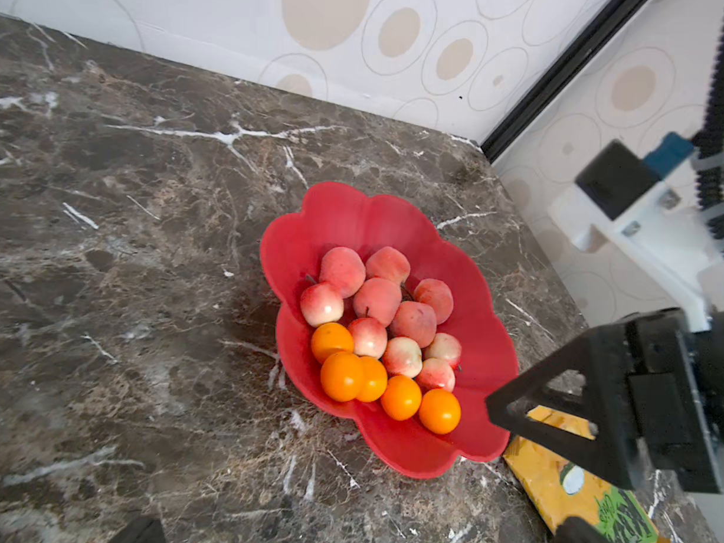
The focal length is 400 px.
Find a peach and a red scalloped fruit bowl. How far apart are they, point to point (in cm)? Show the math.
Peach: at (341, 266), depth ≈ 33.6 cm
Red scalloped fruit bowl: at (341, 217), depth ≈ 36.6 cm
Gap across the image ≈ 4.6 cm
Depth gap = 36.6 - 33.6 = 3.0 cm
Distance = √(gap across the image² + depth gap²) = √(4.6² + 3.0²) = 5.5 cm
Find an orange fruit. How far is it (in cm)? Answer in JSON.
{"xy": [439, 414], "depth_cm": 31.3}
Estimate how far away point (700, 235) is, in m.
0.18
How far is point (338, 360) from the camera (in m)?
0.28
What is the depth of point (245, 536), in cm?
23.8
